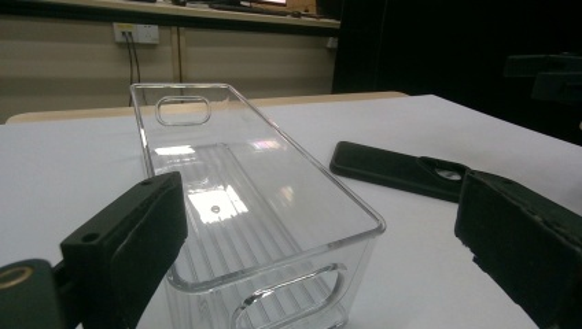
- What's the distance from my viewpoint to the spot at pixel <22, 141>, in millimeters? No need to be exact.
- 318 mm
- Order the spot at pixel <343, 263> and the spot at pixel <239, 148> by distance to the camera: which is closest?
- the spot at pixel <343, 263>
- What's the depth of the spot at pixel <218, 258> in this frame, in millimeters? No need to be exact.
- 214 mm
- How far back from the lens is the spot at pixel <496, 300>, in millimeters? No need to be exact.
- 206 mm
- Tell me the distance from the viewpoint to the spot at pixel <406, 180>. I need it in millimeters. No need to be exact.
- 320 mm
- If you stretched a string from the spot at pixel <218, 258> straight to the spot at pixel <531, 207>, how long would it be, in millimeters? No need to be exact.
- 190 mm
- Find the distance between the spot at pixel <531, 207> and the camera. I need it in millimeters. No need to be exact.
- 68 mm
